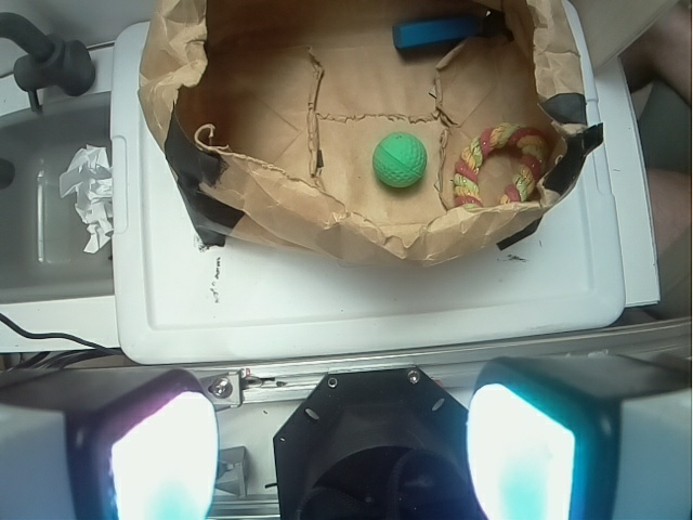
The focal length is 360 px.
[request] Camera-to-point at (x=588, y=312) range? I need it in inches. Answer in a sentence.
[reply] In this image, the depth of the point at (x=588, y=312) is roughly 11.3 in.
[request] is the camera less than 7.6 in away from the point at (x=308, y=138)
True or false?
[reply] False
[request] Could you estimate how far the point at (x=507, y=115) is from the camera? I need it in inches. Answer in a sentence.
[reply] In camera coordinates, the point at (x=507, y=115) has a depth of 11.2 in.
